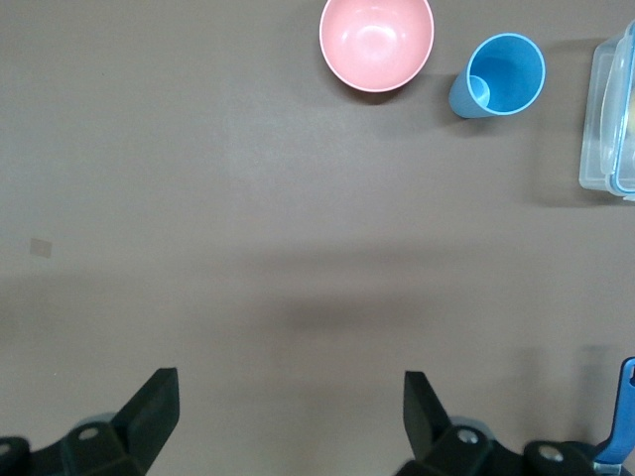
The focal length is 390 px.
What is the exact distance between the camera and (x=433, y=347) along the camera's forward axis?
56.0 centimetres

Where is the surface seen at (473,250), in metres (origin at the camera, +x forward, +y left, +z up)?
(0.539, -0.216, -0.015)

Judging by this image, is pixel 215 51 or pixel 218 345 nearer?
pixel 215 51

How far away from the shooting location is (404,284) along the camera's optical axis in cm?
54.7

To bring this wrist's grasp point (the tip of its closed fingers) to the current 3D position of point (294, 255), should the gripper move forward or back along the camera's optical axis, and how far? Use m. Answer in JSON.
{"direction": "forward", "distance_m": 0.380}

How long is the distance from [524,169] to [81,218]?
623mm

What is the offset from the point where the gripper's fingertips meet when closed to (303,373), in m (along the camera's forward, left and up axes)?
(0.405, 0.014, -0.139)

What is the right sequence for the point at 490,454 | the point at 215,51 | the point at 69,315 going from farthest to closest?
the point at 69,315 → the point at 215,51 → the point at 490,454

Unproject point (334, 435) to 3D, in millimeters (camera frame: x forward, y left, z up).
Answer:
(582, -23, -300)

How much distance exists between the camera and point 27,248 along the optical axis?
1.801ft

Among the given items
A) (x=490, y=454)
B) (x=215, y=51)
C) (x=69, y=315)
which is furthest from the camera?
(x=69, y=315)

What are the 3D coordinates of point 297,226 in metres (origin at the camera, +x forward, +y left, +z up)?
(0.538, 0.032, 0.018)

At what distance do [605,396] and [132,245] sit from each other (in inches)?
28.72

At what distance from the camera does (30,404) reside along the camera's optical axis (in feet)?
1.912

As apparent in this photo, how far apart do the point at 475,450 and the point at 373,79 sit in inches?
18.60

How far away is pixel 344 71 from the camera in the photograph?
484 mm

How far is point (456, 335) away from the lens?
557 mm

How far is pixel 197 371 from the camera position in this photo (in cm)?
57.1

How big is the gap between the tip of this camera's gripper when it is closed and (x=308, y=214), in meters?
0.384

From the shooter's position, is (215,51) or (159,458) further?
(159,458)

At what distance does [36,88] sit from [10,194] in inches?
6.02

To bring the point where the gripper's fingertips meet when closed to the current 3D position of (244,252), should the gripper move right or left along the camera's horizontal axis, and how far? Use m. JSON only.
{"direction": "left", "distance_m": 0.096}

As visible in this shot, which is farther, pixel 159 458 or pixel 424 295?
pixel 159 458

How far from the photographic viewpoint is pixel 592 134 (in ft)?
1.645

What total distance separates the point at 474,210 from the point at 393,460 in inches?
15.67

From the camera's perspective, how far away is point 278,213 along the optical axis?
53.6 centimetres

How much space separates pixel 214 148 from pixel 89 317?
1.025ft
